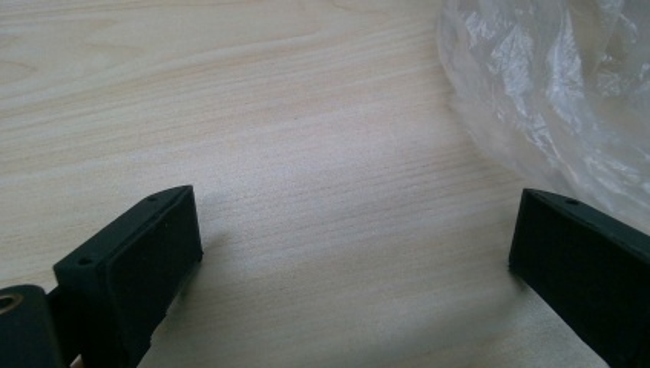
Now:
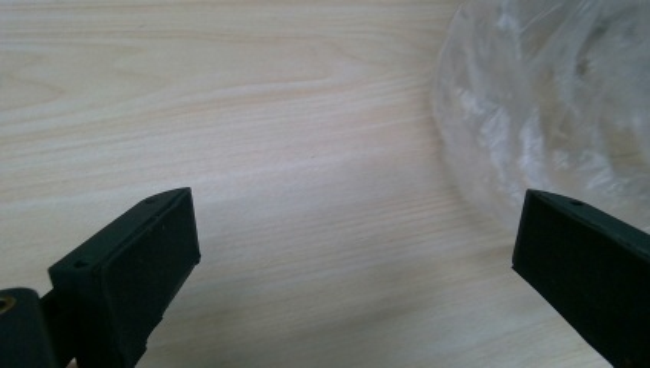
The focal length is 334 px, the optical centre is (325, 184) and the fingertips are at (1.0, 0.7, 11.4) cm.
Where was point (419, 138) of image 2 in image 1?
[424, 90]
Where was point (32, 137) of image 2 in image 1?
[1, 115]
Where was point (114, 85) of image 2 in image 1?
[86, 58]
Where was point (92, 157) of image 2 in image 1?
[60, 131]
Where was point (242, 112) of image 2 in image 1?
[219, 76]
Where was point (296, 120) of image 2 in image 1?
[279, 80]
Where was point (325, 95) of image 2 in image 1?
[313, 51]
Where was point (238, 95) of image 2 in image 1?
[215, 59]
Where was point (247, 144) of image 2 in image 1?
[223, 109]
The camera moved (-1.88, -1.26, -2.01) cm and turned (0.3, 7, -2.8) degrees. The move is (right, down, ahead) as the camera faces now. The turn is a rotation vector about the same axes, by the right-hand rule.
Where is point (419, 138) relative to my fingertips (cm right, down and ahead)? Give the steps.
In image 1: (424, 90)
Lens distortion: small
With the camera's turn undone = (424, 90) rotated by (-0.3, -7, 2.8) degrees = (385, 98)
Shift in y = 98 - 138 = -40 px
Pixels from centre = 98 - 184 = -86 px
Depth = (focal length * move down - pixels from centre * move ahead) / shift = (334 * (-1.26) - (-86) * (-2.01)) / (-40) = (-420.84 - 172.86) / (-40) = -593.7 / (-40) = 14.8 cm
Right of the camera = (x - centre x) * depth / focal length = (419 - 325) * 14.8 / 334 = 4.2 cm
Down from the camera = (y - centre y) * depth / focal length = (138 - 184) * 14.8 / 334 = -2.0 cm
Offset = (right, down, depth) - fingertips = (4.2, -2.0, 14.8) - (1.0, 0.7, 11.4) = (3.2, -2.7, 3.4) cm
Between the fingers? no
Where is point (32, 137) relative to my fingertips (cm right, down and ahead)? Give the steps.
In image 1: (1, 115)
Lens distortion: small
With the camera's turn undone = (1, 115) rotated by (-0.3, -7, 2.8) degrees = (-84, 88)
Shift in x = -84 - 32 = -116 px
Pixels from centre = -84 - 325 = -409 px
Depth = (focal length * move right - pixels from centre * move ahead) / shift = (334 * (-1.88) - (-409) * (-2.01)) / (-116) = (-627.92 - 822.09) / (-116) = -1450.01 / (-116) = 12.5 cm
Right of the camera = (x - centre x) * depth / focal length = (32 - 325) * 12.5 / 334 = -11.0 cm
Down from the camera = (y - centre y) * depth / focal length = (137 - 184) * 12.5 / 334 = -1.8 cm
Offset = (right, down, depth) - fingertips = (-11.0, -1.8, 12.5) - (1.0, 0.7, 11.4) = (-12.0, -2.5, 1.1) cm
Between the fingers? no
